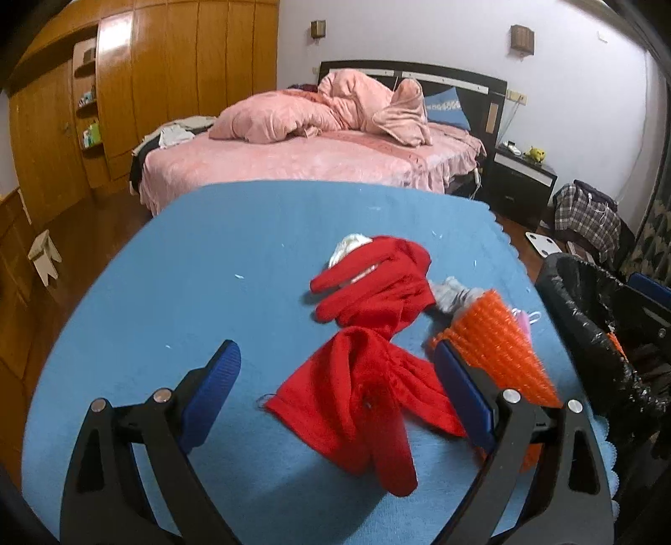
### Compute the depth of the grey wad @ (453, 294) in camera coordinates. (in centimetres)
21.8

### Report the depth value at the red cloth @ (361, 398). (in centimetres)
14.7

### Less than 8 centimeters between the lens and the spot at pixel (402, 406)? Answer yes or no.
No

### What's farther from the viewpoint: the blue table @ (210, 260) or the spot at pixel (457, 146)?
spot at pixel (457, 146)

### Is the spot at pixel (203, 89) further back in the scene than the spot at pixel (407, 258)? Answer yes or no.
Yes

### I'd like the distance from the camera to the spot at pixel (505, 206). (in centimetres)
156.1

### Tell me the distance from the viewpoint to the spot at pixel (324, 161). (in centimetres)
72.5

